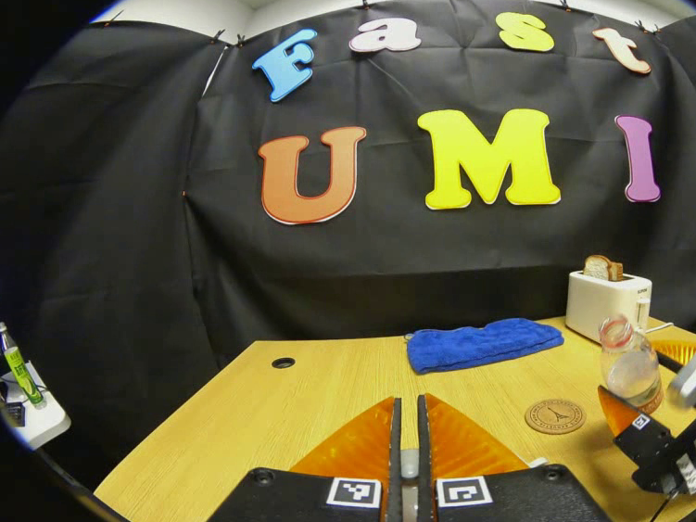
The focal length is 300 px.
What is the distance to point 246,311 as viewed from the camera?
790 millimetres

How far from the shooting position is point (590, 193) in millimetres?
533

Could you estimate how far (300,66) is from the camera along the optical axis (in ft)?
2.501

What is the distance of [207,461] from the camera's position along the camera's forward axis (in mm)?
268

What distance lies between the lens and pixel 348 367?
21.68 inches

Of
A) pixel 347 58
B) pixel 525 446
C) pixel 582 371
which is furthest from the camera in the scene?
pixel 347 58

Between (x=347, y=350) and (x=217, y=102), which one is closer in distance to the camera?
(x=347, y=350)

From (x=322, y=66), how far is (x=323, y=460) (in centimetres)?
101.4

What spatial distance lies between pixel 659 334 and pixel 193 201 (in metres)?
1.284

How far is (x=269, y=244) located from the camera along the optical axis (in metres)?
0.742

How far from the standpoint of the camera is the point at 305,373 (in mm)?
539

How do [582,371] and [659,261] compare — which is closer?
[582,371]

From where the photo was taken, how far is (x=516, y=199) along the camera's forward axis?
59.9cm

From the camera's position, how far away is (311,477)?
0.065 m

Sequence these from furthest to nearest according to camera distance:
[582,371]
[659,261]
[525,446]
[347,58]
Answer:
[347,58] → [659,261] → [582,371] → [525,446]

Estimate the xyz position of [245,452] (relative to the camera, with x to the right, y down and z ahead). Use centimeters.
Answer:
(-15.3, 27.5, 29.5)

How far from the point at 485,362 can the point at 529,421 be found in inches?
7.75

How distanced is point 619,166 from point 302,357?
0.965m

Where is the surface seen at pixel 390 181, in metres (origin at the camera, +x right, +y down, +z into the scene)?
(0.095, -0.217, 0.679)

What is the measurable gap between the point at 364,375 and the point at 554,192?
63.8 cm

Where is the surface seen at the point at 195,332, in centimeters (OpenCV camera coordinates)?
(-44.0, 21.3, 73.4)

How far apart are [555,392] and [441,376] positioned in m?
0.205

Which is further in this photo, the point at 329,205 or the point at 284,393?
the point at 329,205
